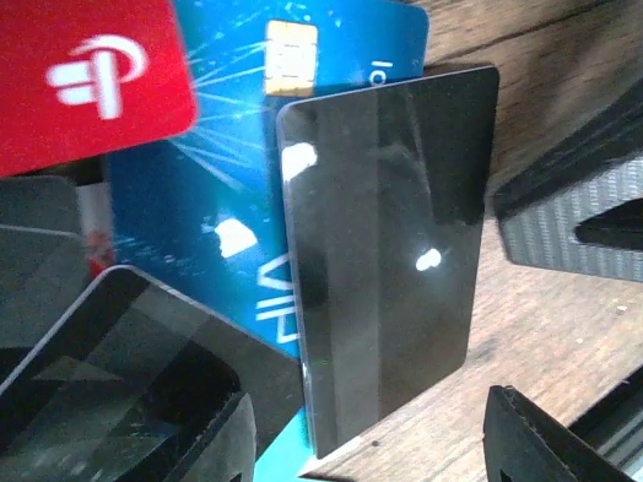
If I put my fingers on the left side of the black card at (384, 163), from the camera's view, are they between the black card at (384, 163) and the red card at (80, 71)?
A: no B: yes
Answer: B
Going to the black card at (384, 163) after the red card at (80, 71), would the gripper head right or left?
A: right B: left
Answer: A
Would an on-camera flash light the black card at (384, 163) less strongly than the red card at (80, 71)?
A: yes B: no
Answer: A
